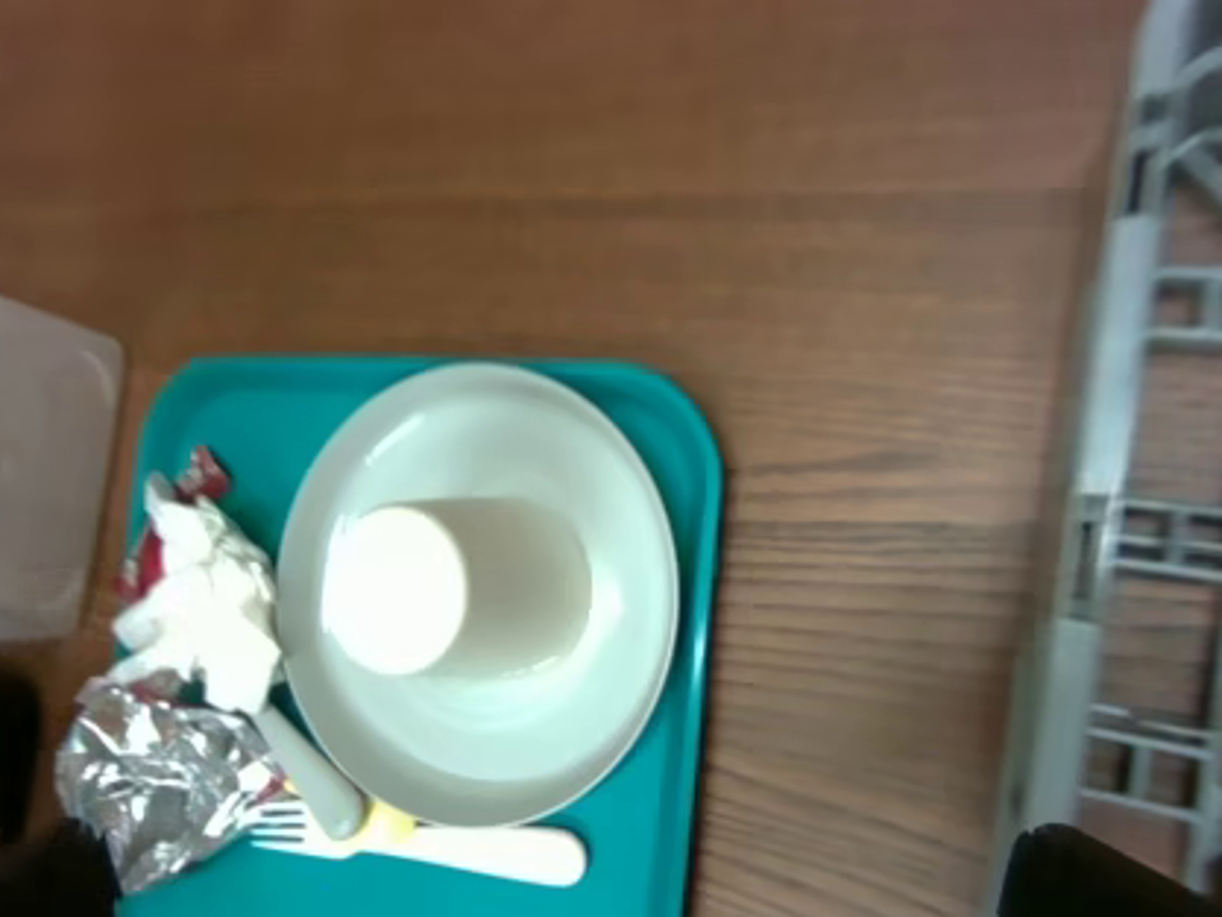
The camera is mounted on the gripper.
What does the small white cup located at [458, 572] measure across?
Probably around 5.9 centimeters.
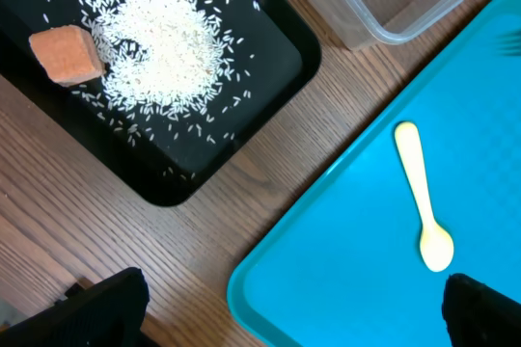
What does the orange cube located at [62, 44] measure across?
Probably around 4.0 centimeters.
